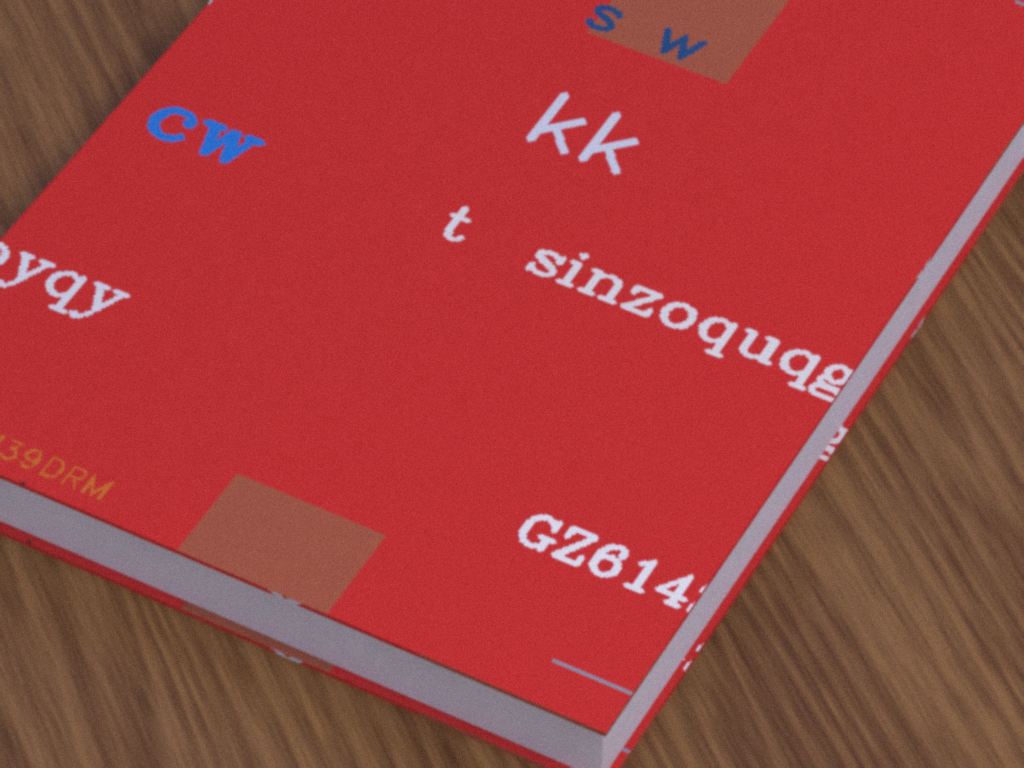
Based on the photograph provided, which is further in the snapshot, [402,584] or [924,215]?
[924,215]

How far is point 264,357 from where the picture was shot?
2.730 feet

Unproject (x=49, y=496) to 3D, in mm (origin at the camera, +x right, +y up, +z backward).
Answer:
(-80, -20, -809)

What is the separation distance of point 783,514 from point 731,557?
0.022 metres

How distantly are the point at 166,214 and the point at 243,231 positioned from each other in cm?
1.5

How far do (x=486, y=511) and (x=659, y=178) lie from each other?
0.089 meters

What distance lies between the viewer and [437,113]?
34.48 inches

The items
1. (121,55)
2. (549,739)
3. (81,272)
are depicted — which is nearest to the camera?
(549,739)

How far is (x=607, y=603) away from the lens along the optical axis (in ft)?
2.602

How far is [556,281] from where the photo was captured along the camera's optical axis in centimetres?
84.6

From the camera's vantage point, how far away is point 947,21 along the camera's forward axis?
0.894 meters

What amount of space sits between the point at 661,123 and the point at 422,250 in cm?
5.6

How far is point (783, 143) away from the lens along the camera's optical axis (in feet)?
2.858

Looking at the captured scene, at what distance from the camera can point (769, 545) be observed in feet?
2.701

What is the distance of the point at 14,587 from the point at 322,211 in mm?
95

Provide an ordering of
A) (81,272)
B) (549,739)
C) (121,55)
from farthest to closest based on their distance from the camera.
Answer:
(121,55) → (81,272) → (549,739)

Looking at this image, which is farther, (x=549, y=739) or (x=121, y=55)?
(x=121, y=55)

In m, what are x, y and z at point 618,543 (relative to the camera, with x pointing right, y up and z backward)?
(0.018, -0.028, -0.803)

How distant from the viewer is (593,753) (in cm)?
78.3

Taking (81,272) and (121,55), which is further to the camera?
(121,55)

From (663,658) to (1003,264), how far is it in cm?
12.4

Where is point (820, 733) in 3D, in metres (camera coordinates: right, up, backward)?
(0.053, -0.060, -0.795)

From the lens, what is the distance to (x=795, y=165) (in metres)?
0.867
